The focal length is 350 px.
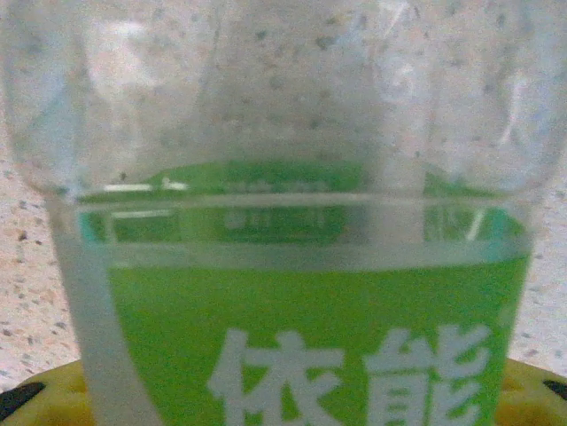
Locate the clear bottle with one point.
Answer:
(300, 328)

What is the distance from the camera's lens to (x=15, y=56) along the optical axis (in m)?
0.080

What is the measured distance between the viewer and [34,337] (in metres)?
0.101

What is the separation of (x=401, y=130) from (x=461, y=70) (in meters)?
0.019

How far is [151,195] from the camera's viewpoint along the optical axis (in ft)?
0.295

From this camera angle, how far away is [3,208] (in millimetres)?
90

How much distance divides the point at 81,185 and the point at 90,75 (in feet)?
0.089

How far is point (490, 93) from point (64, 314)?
5.02 inches

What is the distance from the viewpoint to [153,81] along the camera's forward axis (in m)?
0.082

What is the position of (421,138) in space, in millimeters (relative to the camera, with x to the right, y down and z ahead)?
(34, -19, 85)

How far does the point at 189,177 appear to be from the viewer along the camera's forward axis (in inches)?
3.49

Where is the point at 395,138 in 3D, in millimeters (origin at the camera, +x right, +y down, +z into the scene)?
(27, -19, 85)

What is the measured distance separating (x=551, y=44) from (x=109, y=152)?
109mm

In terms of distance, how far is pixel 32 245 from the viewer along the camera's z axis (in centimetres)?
9.3

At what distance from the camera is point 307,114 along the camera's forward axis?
0.084m
